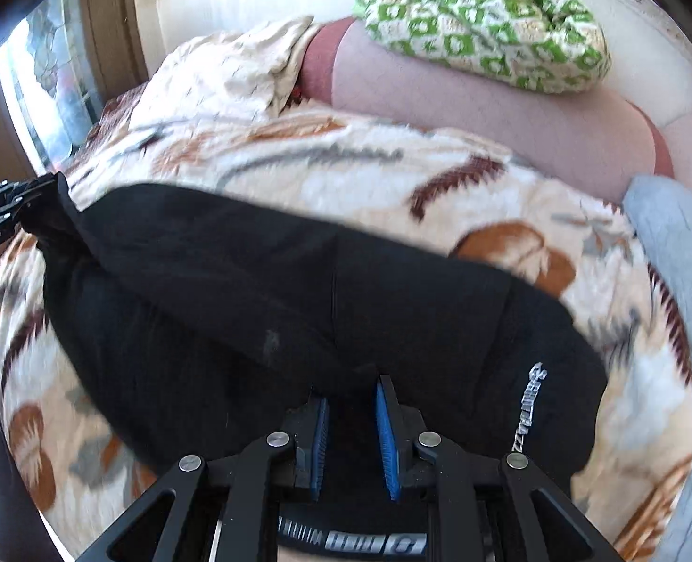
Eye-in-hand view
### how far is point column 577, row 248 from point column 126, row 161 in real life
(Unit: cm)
Approx. 70.4 cm

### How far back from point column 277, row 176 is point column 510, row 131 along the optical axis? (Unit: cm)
Approx. 5.6 cm

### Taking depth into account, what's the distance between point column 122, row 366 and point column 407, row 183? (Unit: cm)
Approx. 32.3 cm

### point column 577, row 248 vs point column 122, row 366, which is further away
Point column 577, row 248

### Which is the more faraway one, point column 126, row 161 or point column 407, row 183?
Point column 126, row 161

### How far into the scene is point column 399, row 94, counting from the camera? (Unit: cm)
Approx. 42.0 cm

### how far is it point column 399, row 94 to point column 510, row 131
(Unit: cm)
Approx. 19.7 cm

